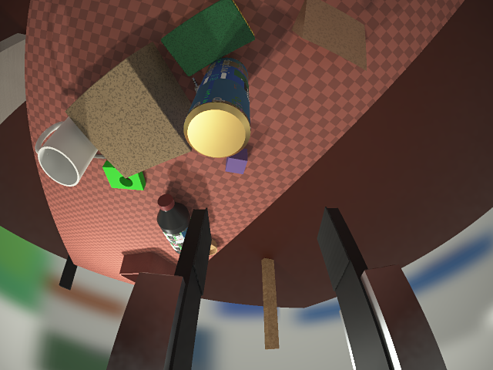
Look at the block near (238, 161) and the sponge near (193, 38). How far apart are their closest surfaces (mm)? 132
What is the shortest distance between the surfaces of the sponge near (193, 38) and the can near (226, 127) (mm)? 4
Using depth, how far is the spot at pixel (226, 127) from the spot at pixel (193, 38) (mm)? 122
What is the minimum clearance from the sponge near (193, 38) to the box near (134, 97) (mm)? 21
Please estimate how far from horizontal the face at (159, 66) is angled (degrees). 90
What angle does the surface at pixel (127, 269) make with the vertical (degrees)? 2
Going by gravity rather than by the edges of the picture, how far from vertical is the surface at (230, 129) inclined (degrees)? 90
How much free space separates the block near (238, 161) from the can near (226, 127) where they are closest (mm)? 87
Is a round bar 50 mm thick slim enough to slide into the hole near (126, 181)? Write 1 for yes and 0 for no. 0
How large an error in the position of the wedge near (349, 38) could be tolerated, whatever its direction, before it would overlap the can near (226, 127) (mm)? 72
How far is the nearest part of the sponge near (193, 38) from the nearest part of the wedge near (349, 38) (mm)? 44
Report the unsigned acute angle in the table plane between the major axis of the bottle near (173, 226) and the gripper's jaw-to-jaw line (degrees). 89
